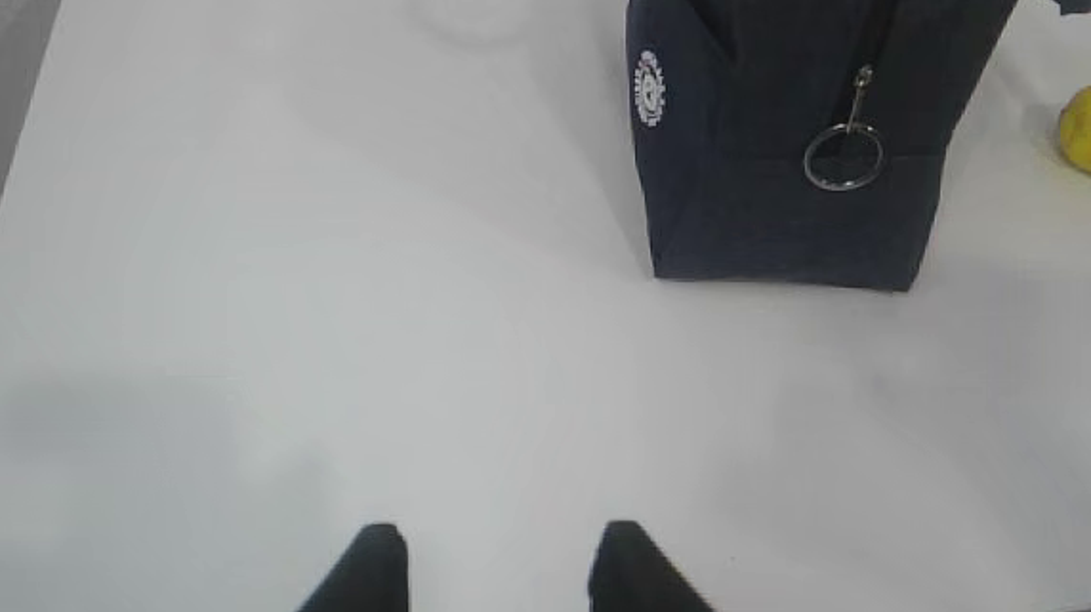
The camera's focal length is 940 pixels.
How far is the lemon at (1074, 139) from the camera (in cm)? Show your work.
Real span ≈ 3.5 cm
Edge pixels: (1074, 96), (1074, 166)
Span in the image = 166 - 96 = 70 px
Depth = focal length × real span / span in the image = 940 × 3.5 / 70 = 47.0 cm
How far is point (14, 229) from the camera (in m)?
0.49
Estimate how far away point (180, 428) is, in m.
0.42
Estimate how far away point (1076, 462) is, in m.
0.39
